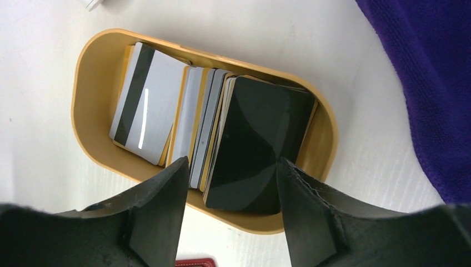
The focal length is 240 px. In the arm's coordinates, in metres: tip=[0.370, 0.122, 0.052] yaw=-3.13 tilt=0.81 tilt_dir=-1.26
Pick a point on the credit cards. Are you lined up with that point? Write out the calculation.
Credit cards: at (211, 128)
Where the gripper would land if lowered vertically: (233, 159)
Gap right in the picture ≈ -0.018 m
Gap up in the picture ≈ 0.019 m
Picture right, in the arm's axes = (cos(yaw), sin(yaw)) = (cos(-3.13), sin(-3.13)) = (-1.000, -0.012)
Picture up, in the arm's axes = (-sin(yaw), cos(yaw)) = (0.012, -1.000)
Move = gap right · picture right + gap up · picture up = -0.018 · (-1.000, -0.012) + 0.019 · (0.012, -1.000) = (0.018, -0.019) m
New position = tip + move = (0.370, 0.122) + (0.018, -0.019) = (0.388, 0.103) m
Length of the move = √(0.018² + (-0.019)²) = 0.026 m
Lined up (within 0.02 m)? 0.026 ≥ 0.02, so no
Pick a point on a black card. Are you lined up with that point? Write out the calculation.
Black card: at (258, 144)
Where the gripper would land if lowered vertically: (233, 159)
Gap right in the picture ≈ 0.015 m
Gap up in the picture ≈ 0.011 m
Picture right, in the arm's axes = (cos(yaw), sin(yaw)) = (cos(-3.13), sin(-3.13)) = (-1.000, -0.012)
Picture up, in the arm's axes = (-sin(yaw), cos(yaw)) = (0.012, -1.000)
Move = gap right · picture right + gap up · picture up = 0.015 · (-1.000, -0.012) + 0.011 · (0.012, -1.000) = (-0.015, -0.011) m
New position = tip + move = (0.370, 0.122) + (-0.015, -0.011) = (0.355, 0.111) m
Length of the move = √((-0.015)² + (-0.011)²) = 0.019 m
Lined up (within 0.02 m)? 0.019 < 0.02, so yes
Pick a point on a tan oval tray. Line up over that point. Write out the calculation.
Tan oval tray: at (95, 100)
Where the gripper would land if lowered vertically: (233, 159)
Gap right in the picture ≈ -0.120 m
Gap up in the picture ≈ 0.038 m
Picture right, in the arm's axes = (cos(yaw), sin(yaw)) = (cos(-3.13), sin(-3.13)) = (-1.000, -0.012)
Picture up, in the arm's axes = (-sin(yaw), cos(yaw)) = (0.012, -1.000)
Move = gap right · picture right + gap up · picture up = -0.120 · (-1.000, -0.012) + 0.038 · (0.012, -1.000) = (0.120, -0.037) m
New position = tip + move = (0.370, 0.122) + (0.120, -0.037) = (0.490, 0.085) m
Length of the move = √(0.120² + (-0.037)²) = 0.126 m
Lined up to begin with (within 0.02 m)? 0.126 ≥ 0.02, so no
